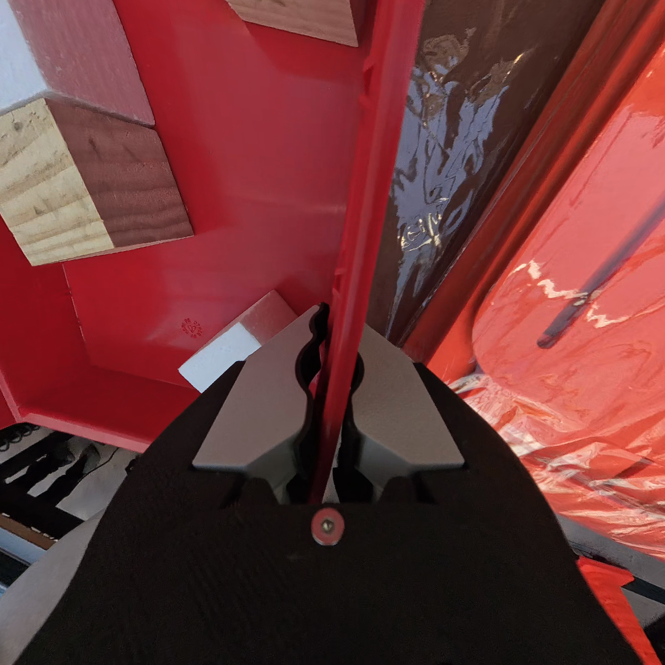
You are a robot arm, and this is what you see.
Question: depth of the point at (337, 654)
(A) 1.7 centimeters
(B) 0.8 centimeters
(C) 3.7 centimeters
Answer: (C)

Question: Report the depth value at the point at (169, 172).
(A) 104.7 centimeters
(B) 54.0 centimeters
(C) 27.8 centimeters
(D) 14.3 centimeters
Answer: (D)

Question: camera to the point at (444, 530) distance pls
(A) 5.0 centimeters
(B) 14.0 centimeters
(C) 8.3 centimeters
(D) 2.9 centimeters
Answer: (A)

Question: For this image, determine the depth of the point at (520, 662).
(A) 3.7 centimeters
(B) 1.9 centimeters
(C) 7.1 centimeters
Answer: (A)

Question: Which is closest to the camera between the point at (430, 455) and the point at (274, 82)?
(A) the point at (274, 82)
(B) the point at (430, 455)
Answer: (B)

Question: distance the point at (430, 455) and the point at (463, 441)
Answer: 1.0 centimeters

Question: What distance is the point at (463, 441) from the camera at?
(A) 6.9 centimeters
(B) 21.9 centimeters
(C) 12.3 centimeters
Answer: (A)

